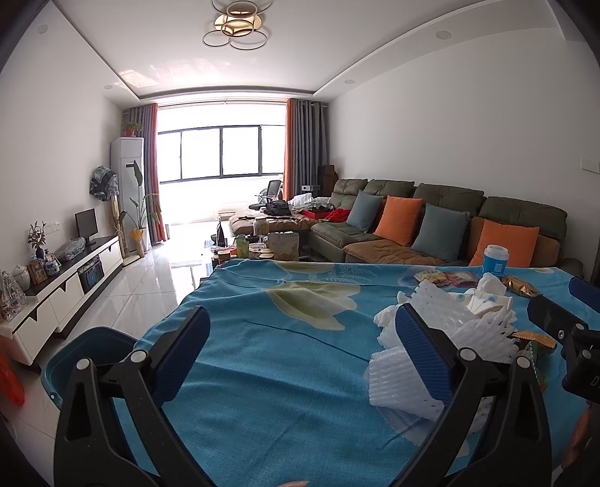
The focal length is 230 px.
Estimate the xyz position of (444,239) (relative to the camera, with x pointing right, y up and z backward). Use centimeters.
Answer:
(97.5, 0.8, -138.0)

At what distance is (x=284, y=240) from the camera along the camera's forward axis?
121.0 centimetres

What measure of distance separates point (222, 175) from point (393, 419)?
5.00 m

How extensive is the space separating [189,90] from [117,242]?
95.24 inches

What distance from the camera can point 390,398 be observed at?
141 mm

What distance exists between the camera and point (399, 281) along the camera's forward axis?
0.42 metres

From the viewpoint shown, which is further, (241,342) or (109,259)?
(109,259)

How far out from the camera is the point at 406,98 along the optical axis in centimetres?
198.5

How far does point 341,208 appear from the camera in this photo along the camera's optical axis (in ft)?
9.17

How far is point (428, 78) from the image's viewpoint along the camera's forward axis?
63.37 inches

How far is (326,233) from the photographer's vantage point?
2208mm

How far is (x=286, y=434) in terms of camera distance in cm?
13.6

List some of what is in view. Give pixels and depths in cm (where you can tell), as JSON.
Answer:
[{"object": "blue bin", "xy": [86, 351]}, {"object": "TV cabinet", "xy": [63, 289]}, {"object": "cluttered coffee table", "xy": [258, 247], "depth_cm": 126.3}]

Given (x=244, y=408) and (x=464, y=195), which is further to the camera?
(x=464, y=195)

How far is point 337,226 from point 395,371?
85.21 inches

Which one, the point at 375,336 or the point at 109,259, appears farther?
the point at 109,259

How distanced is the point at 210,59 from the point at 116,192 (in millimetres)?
2037

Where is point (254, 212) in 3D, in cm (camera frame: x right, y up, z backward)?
(-72.4, 41.9, -331.6)
